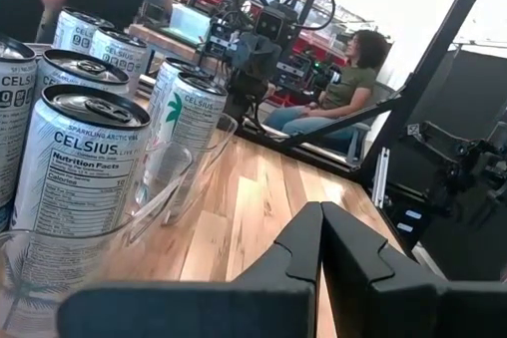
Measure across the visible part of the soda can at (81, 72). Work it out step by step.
True size ≈ 5.6 cm
Endpoints: (38, 72), (124, 72)
Apparent size = 124 − 38 = 86 px
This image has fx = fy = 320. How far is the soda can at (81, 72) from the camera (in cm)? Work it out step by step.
Depth = focal length × true size ÷ apparent size = 320 × 5.6 ÷ 86 = 20.8 cm
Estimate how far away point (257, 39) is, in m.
0.541
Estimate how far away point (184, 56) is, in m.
1.652
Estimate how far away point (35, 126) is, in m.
0.160
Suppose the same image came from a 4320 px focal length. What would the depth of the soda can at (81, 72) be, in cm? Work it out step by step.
Depth = focal length × true size ÷ apparent size = 4320 × 5.6 ÷ 86 = 281.3 cm
